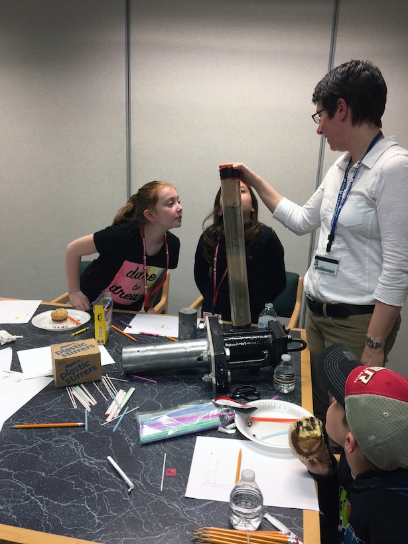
* **depth of the metal machine device:** 1.50 metres
* **farther-by the pink lanyard at pixel (145, 270) vs the package of straws at pixel (182, 420):** 0.89 metres
* **depth to the silver metal cylinder at pixel (164, 356):** 1.58 metres
* **point (396, 71) or the paper plate at pixel (269, 427) in front:** The paper plate at pixel (269, 427)
* **larger camera distance point (207, 70) or the blue lanyard at pixel (341, 192):** Point (207, 70)
* **estimated 3D distance, the package of straws at pixel (182, 420) to the paper plate at pixel (269, 427):** 0.23 metres
* **depth of point (174, 369):** 1.63 metres
* **point (189, 416) depth from viewpoint:** 1.41 metres
